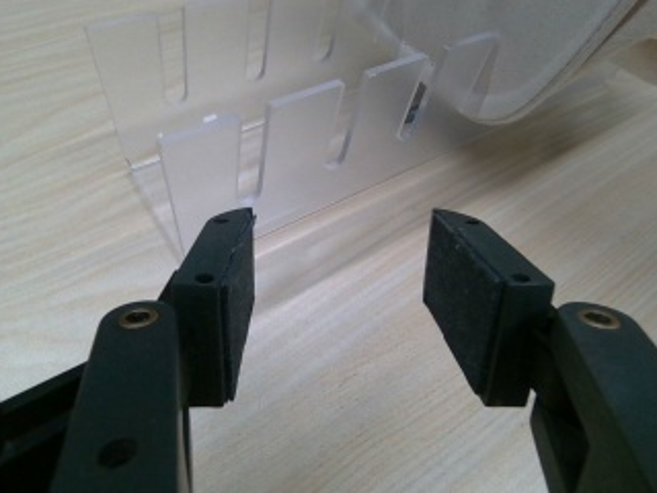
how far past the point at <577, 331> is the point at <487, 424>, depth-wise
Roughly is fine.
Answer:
About 9 cm further away.
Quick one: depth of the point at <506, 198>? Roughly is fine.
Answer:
Estimated at 23 cm.
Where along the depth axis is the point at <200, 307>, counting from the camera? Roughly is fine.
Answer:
It's about 8 cm away.
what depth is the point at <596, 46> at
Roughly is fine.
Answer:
14 cm, roughly.
